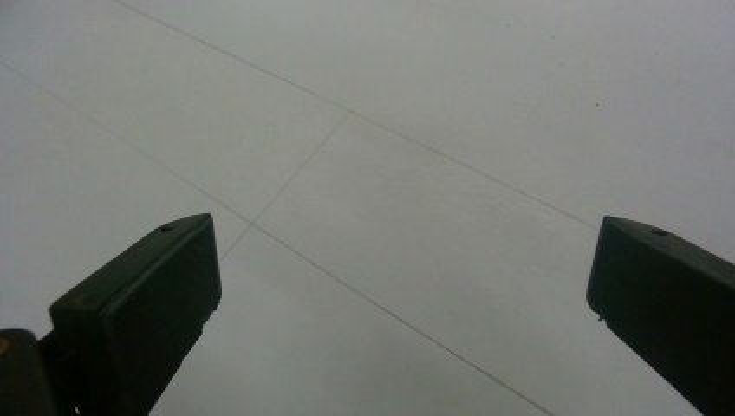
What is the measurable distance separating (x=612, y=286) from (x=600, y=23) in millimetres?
263

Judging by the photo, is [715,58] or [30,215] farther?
[715,58]

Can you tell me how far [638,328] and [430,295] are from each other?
0.107m

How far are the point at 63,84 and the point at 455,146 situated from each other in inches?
10.61

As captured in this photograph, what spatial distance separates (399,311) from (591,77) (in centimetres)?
19.9

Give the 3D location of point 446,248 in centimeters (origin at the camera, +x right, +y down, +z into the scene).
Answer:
(4.0, 2.1, 19.2)

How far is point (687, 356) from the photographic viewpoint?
0.224 ft

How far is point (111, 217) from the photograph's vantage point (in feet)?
0.681

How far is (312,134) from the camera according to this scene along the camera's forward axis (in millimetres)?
230

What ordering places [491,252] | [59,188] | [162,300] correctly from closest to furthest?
[162,300]
[491,252]
[59,188]

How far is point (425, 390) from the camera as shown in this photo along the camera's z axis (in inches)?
6.37

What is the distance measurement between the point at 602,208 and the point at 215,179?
214mm

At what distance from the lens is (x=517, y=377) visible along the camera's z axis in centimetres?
16.3

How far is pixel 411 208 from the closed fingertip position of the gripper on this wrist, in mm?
92

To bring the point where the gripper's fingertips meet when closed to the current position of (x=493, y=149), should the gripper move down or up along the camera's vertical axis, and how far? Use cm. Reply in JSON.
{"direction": "up", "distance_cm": 4.0}

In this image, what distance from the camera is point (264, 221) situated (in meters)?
0.203

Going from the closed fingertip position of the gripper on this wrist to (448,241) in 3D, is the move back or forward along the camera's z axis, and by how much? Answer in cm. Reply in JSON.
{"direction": "forward", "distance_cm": 8.1}

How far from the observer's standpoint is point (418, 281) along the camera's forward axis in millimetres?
184

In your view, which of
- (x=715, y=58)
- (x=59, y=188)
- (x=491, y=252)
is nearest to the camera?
(x=491, y=252)

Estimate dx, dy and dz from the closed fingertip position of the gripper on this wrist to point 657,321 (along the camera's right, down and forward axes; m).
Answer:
(0.049, 0.016, -0.039)

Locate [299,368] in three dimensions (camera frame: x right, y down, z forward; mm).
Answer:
(-30, 72, 168)

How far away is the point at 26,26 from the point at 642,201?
0.442 meters

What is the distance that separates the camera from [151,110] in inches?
9.63

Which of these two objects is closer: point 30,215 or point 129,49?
point 30,215

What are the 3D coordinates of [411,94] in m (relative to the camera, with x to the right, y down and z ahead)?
(0.029, -0.073, 0.242)

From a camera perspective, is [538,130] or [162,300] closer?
[162,300]

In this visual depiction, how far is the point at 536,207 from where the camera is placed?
0.659 ft
